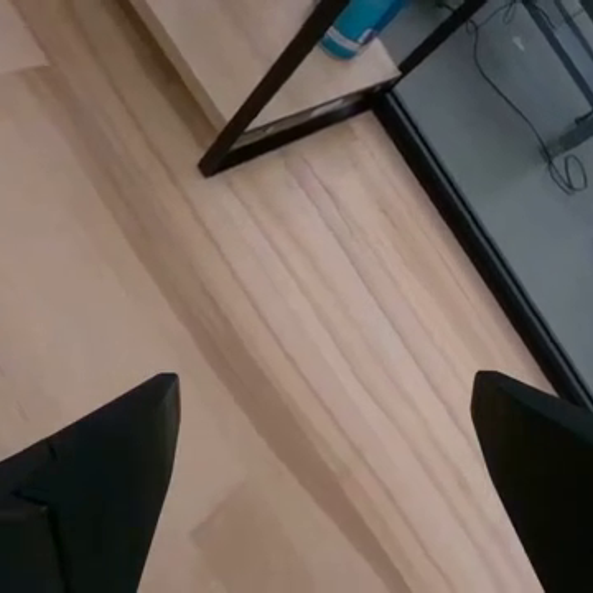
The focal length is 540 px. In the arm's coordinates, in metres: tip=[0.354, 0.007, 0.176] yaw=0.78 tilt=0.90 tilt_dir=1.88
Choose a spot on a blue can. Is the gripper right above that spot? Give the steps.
Blue can: pixel (350, 40)
Going straight down, the gripper lands at: (108, 472)
Gap right in the image: about 0.115 m
Gap up in the image: about 0.298 m
Image right, in the arm's axes = (cos(yaw), sin(yaw)) = (cos(0.78), sin(0.78)) = (0.711, 0.703)
Image up, in the arm's axes = (-sin(yaw), cos(yaw)) = (-0.703, 0.711)
Move = gap right * image right + gap up * image up = 0.115 * (0.711, 0.703) + 0.298 * (-0.703, 0.711) = (-0.128, 0.293) m
Goal = tip + move = (0.354, 0.007) + (-0.128, 0.293) = (0.226, 0.300) m
Distance to move = sqrt((-0.128)^2 + 0.293^2) = 0.320 m
Lined up (within 0.02 m)? 0.320 >= 0.02, so no
